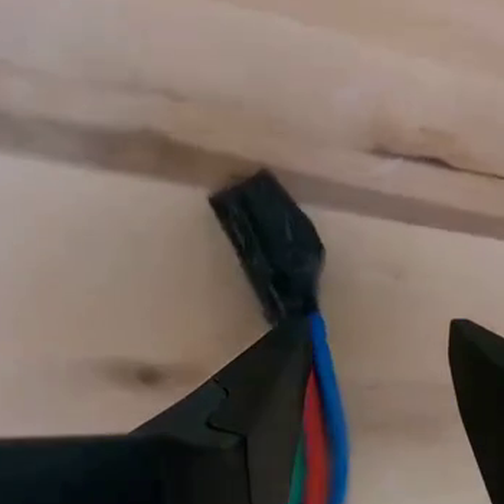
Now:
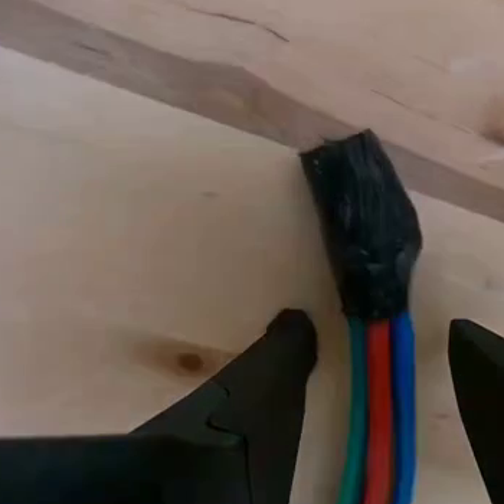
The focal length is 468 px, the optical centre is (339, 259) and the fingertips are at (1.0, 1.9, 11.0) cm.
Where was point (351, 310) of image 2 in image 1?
[274, 311]
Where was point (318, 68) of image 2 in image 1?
[215, 120]
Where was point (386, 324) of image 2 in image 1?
[305, 319]
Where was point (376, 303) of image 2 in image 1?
[293, 302]
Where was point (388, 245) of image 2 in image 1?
[294, 255]
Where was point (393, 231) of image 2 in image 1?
[297, 242]
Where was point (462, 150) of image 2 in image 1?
[353, 167]
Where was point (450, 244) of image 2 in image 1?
[352, 246]
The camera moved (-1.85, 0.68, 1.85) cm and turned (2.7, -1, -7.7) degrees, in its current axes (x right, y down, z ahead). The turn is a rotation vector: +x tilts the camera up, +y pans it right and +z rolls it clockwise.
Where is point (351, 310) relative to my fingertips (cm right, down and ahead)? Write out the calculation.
In image 1: (274, 311)
Lens distortion: small
With the camera's turn undone = (274, 311) rotated by (-2.7, 1, 7.7) degrees = (274, 325)
Shift in x = 274 - 351 = -77 px
Pixels from centre = 274 - 339 = -65 px
Depth = (focal length * move right - pixels from centre * move ahead) / shift = (468 * (-1.85) - (-65) * 1.85) / (-77) = (-865.8 - (-120.25)) / (-77) = -745.55 / (-77) = 9.7 cm
Right of the camera = (x - centre x) * depth / focal length = (351 - 339) * 9.7 / 468 = 0.2 cm
Down from the camera = (y - centre y) * depth / focal length = (310 - 259) * 9.7 / 468 = 1.1 cm
Offset = (right, down, depth) - fingertips = (0.2, 1.1, 9.7) - (1.0, 1.9, 11.0) = (-0.8, -0.8, -1.3) cm
Between the fingers? maybe
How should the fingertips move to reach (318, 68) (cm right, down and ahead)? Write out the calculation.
In image 1: (215, 120)
Lens distortion: small
With the camera's turn undone = (215, 120) rotated by (-2.7, 1, 7.7) degrees = (243, 130)
Shift in x = 243 - 318 = -75 px
Pixels from centre = 243 - 339 = -96 px
Depth = (focal length * move right - pixels from centre * move ahead) / shift = (468 * (-1.85) - (-96) * 1.85) / (-75) = (-865.8 - (-177.6)) / (-75) = -688.2 / (-75) = 9.2 cm
Right of the camera = (x - centre x) * depth / focal length = (318 - 339) * 9.2 / 468 = -0.4 cm
Down from the camera = (y - centre y) * depth / focal length = (68 - 259) * 9.2 / 468 = -3.8 cm
Offset = (right, down, depth) - fingertips = (-0.4, -3.8, 9.2) - (1.0, 1.9, 11.0) = (-1.4, -5.7, -1.8) cm
Between the fingers? no
